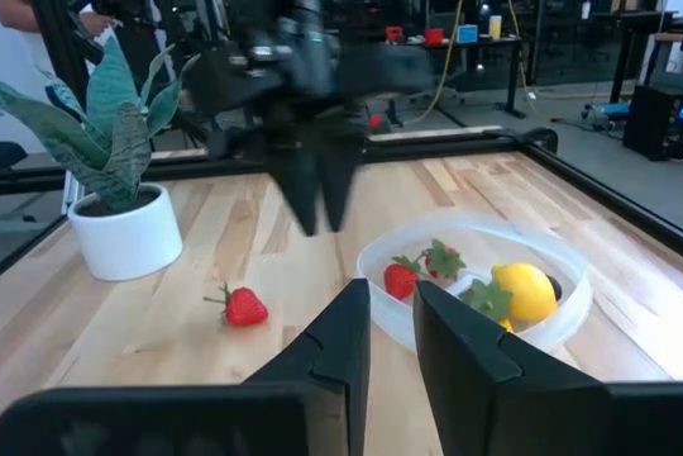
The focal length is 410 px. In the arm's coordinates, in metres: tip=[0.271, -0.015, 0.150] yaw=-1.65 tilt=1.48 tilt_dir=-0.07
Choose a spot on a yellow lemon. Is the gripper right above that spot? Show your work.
Yellow lemon: pixel (525, 290)
Going straight down, the gripper lands: below the picture
Error right in the picture ≈ 0.107 m
Error up in the picture ≈ 0.174 m
Picture right, in the arm's axes = (cos(yaw), sin(yaw)) = (cos(-1.65), sin(-1.65)) = (-0.079, -0.997)
Picture up, in the arm's axes = (-sin(yaw), cos(yaw)) = (0.997, -0.079)
Move = error right × picture right + error up × picture up = 0.107 × (-0.079, -0.997) + 0.174 × (0.997, -0.079) = (0.165, -0.120) m
New position = tip + move = (0.271, -0.015) + (0.165, -0.120) = (0.436, -0.135) m
Distance to move = √(0.165² + (-0.120)²) = 0.204 m
Lined up (within 0.02 m)? 0.204 ≥ 0.02, so no
